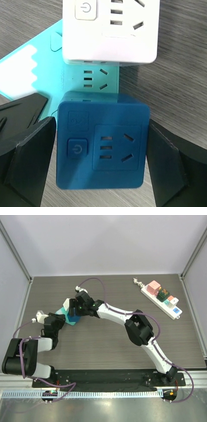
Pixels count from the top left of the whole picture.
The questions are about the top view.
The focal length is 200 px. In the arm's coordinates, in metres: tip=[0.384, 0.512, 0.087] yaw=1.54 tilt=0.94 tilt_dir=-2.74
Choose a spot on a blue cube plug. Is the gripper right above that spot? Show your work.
Blue cube plug: at (101, 149)
Where the gripper would land: (98, 122)
Offset right in the picture ≈ 0.015 m
Offset up in the picture ≈ -0.013 m
Picture right, in the arm's axes = (cos(yaw), sin(yaw)) = (cos(1.54), sin(1.54)) = (0.031, 1.000)
Picture up, in the arm's axes = (-sin(yaw), cos(yaw)) = (-1.000, 0.031)
Move = offset right × picture right + offset up × picture up = 0.015 × (0.031, 1.000) + (-0.013) × (-1.000, 0.031) = (0.013, 0.015) m
Goal = tip + move = (0.384, 0.512) + (0.013, 0.015) = (0.397, 0.527) m
Length of the move = √(0.013² + 0.015²) = 0.01985 m
Lined up (within 0.02 m)? 0.01985 < 0.02, so yes
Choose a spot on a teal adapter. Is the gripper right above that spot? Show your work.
Teal adapter: at (37, 71)
Where the gripper would land: (98, 122)
Offset right in the picture ≈ -0.056 m
Offset up in the picture ≈ 0.039 m
Picture right, in the arm's axes = (cos(yaw), sin(yaw)) = (cos(1.54), sin(1.54)) = (0.031, 1.000)
Picture up, in the arm's axes = (-sin(yaw), cos(yaw)) = (-1.000, 0.031)
Move = offset right × picture right + offset up × picture up = -0.056 × (0.031, 1.000) + 0.039 × (-1.000, 0.031) = (-0.041, -0.055) m
Goal = tip + move = (0.384, 0.512) + (-0.041, -0.055) = (0.343, 0.457) m
Length of the move = √((-0.041)² + (-0.055)²) = 0.069 m
Lined up (within 0.02 m)? 0.069 ≥ 0.02, so no
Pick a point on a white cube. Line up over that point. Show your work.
White cube: at (111, 19)
Where the gripper would land: (98, 122)
Offset right in the picture ≈ 0.023 m
Offset up in the picture ≈ 0.065 m
Picture right, in the arm's axes = (cos(yaw), sin(yaw)) = (cos(1.54), sin(1.54)) = (0.031, 1.000)
Picture up, in the arm's axes = (-sin(yaw), cos(yaw)) = (-1.000, 0.031)
Move = offset right × picture right + offset up × picture up = 0.023 × (0.031, 1.000) + 0.065 × (-1.000, 0.031) = (-0.064, 0.025) m
Goal = tip + move = (0.384, 0.512) + (-0.064, 0.025) = (0.320, 0.537) m
Length of the move = √((-0.064)² + 0.025²) = 0.069 m
Lined up before the move (within 0.02 m)? 0.069 ≥ 0.02, so no
